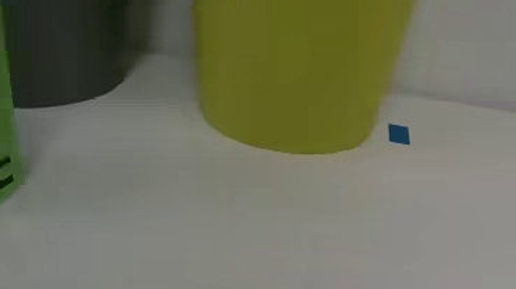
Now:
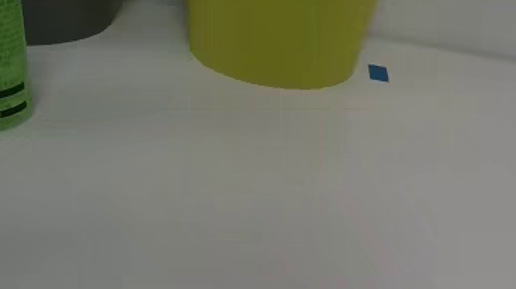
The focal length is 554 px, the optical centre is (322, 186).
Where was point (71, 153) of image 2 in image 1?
[55, 234]
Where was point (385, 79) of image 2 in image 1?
[406, 141]
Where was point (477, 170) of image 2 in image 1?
[504, 250]
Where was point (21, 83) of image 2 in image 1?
[7, 157]
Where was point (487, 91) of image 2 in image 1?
out of view
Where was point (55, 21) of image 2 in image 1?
[59, 83]
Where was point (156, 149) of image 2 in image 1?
[149, 228]
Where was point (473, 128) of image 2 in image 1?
[500, 198]
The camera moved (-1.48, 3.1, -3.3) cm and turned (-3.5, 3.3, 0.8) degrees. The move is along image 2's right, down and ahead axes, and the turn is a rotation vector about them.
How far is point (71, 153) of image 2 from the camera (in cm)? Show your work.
Same point in image 1: (55, 234)
Lens distortion: small
Without the rotation = (55, 234) rotated by (3.5, -3.3, -0.8) degrees = (16, 205)
Shift in x = 16 - 71 = -55 px
Pixels from centre = 16 - 322 = -306 px
Depth = (focal length * move right - pixels from centre * move ahead) / shift = (554 * (-1.48) - (-306) * (-3.3)) / (-55) = (-819.92 - 1009.8) / (-55) = -1829.72 / (-55) = 33.3 cm
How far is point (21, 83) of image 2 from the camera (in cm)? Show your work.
Same point in image 1: (7, 157)
Lens distortion: small
Without the rotation = (7, 157) rotated by (3.5, -3.3, -0.8) degrees = (-39, 126)
Shift in x = -39 - 21 = -60 px
Pixels from centre = -39 - 322 = -361 px
Depth = (focal length * move right - pixels from centre * move ahead) / shift = (554 * (-1.48) - (-361) * (-3.3)) / (-60) = (-819.92 - 1191.3) / (-60) = -2011.22 / (-60) = 33.5 cm
